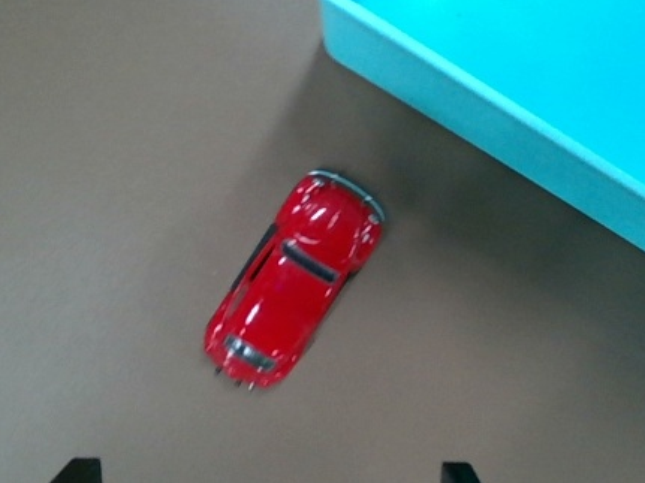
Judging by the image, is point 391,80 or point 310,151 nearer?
point 391,80

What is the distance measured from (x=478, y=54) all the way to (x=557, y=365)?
168 mm

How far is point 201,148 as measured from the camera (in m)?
0.288

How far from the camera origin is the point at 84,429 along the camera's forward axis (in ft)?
0.961

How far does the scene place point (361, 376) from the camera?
30.2 cm

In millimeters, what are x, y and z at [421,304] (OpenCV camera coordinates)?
(51, 33, 301)

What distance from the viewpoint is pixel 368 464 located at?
0.305 meters

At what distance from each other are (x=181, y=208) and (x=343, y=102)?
0.096 metres

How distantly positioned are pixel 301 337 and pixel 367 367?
0.048m

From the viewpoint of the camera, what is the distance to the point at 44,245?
285 millimetres

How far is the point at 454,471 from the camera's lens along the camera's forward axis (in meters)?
0.137

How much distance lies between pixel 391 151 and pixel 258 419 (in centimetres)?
15.4

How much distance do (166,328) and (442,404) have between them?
0.491ft

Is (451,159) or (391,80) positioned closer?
(391,80)

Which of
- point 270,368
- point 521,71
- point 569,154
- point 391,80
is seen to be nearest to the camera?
point 569,154

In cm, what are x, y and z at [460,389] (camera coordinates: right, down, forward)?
(7.3, 7.9, 30.6)

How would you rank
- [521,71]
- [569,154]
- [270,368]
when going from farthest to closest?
[521,71], [270,368], [569,154]

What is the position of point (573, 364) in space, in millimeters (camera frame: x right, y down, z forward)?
(135, 66, 309)

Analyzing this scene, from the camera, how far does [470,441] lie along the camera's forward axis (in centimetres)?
30.8

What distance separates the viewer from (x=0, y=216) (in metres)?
0.283

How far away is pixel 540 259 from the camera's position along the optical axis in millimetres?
303

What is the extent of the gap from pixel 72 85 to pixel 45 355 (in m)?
0.135

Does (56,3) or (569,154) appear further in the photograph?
(56,3)
